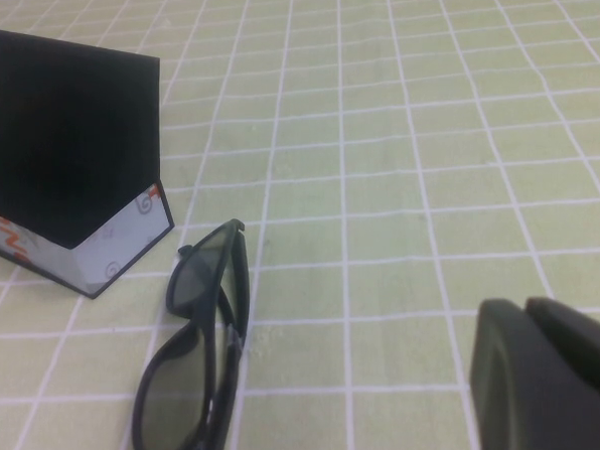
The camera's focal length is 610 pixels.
From the camera's viewpoint, the farther of pixel (316, 396) and pixel (389, 256) is pixel (389, 256).
From the camera's viewpoint, the farther of pixel (549, 122) and pixel (561, 48) is pixel (561, 48).
Pixel (375, 221) has a depth from the camera of 35.2 centimeters.
The estimated depth of pixel (34, 233) from the camera is 33.5 centimeters.
